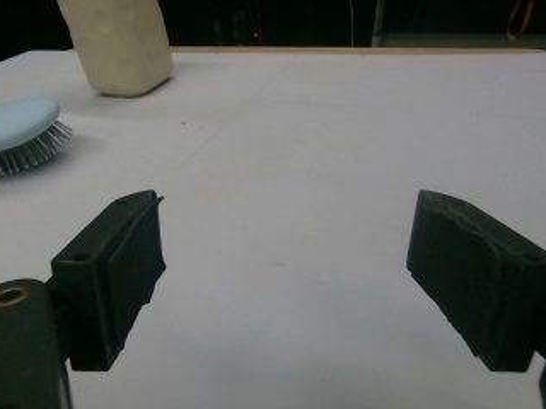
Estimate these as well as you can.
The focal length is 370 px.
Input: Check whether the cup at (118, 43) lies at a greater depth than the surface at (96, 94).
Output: no
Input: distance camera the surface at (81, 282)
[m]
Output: It's about 0.064 metres away.
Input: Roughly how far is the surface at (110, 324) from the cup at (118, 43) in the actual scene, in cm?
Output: I get 36.6 centimetres.
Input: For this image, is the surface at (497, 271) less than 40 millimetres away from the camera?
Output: no
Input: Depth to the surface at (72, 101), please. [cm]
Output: It's about 41.0 centimetres away.
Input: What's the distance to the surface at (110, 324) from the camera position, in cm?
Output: It's 7.0 centimetres away.
